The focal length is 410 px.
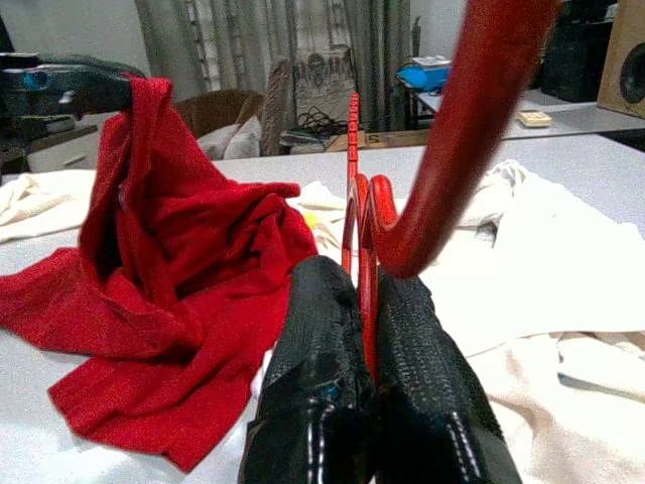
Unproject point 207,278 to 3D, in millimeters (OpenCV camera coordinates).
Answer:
(-90, 30, 323)

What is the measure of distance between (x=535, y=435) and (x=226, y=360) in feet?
0.559

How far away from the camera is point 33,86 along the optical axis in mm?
216

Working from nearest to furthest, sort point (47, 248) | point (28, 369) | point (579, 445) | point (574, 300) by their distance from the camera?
1. point (579, 445)
2. point (574, 300)
3. point (28, 369)
4. point (47, 248)

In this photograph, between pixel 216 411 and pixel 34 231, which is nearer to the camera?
pixel 216 411

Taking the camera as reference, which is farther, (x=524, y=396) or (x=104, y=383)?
(x=104, y=383)

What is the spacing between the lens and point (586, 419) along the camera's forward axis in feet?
0.561

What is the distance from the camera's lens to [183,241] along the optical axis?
305 millimetres

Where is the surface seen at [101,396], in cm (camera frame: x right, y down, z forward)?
(-13.7, 9.7, 25.5)

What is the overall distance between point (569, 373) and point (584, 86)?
992mm

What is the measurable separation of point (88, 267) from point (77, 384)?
0.079m

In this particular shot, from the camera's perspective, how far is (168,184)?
294mm

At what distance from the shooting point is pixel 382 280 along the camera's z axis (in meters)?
0.076

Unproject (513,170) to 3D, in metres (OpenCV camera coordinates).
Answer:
(0.192, -0.070, 0.408)

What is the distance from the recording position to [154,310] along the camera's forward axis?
10.20 inches

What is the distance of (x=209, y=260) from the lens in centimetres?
31.5

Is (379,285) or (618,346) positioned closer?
(379,285)

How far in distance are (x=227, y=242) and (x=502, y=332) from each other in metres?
0.203

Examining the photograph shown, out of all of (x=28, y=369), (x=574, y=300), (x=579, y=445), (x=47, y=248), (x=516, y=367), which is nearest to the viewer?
(x=579, y=445)

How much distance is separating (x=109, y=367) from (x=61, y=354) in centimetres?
6.3

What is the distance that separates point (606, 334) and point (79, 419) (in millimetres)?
304

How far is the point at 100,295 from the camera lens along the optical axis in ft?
0.864

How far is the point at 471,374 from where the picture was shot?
61mm
